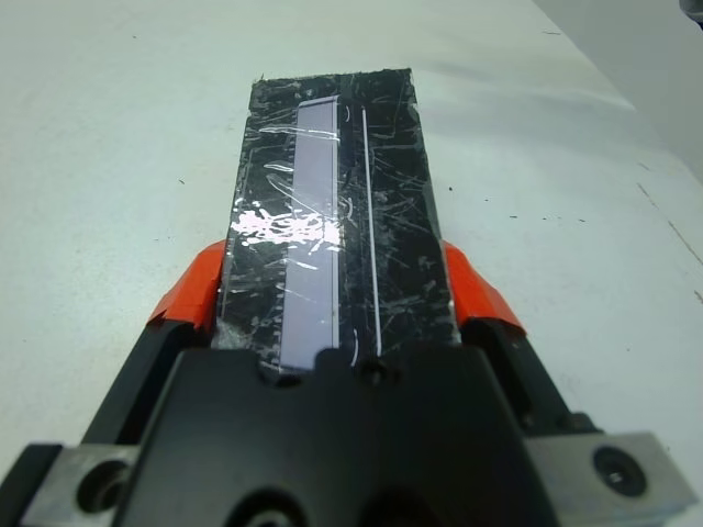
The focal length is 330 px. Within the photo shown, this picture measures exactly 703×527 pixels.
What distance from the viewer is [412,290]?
0.09m

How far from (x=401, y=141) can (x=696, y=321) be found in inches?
5.52

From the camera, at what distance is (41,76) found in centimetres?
16.9

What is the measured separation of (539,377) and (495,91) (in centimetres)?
22.6

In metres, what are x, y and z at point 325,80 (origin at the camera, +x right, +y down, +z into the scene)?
(-0.002, -0.076, 0.129)

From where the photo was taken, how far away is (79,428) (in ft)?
0.26

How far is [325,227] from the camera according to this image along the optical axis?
98 mm

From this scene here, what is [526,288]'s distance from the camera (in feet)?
0.41

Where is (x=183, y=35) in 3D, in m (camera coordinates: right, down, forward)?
(-0.096, -0.157, 0.214)

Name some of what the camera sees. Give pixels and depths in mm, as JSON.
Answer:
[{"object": "lid", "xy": [375, 198], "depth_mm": 102}]

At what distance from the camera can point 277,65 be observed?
8.12 inches

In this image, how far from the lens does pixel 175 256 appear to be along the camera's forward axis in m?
0.11

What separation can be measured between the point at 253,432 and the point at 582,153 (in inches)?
9.26

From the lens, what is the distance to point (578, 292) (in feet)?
0.42

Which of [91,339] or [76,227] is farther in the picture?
[76,227]

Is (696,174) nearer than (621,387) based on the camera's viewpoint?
No

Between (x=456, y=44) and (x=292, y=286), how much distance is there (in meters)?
0.29

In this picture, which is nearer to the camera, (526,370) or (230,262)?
(526,370)
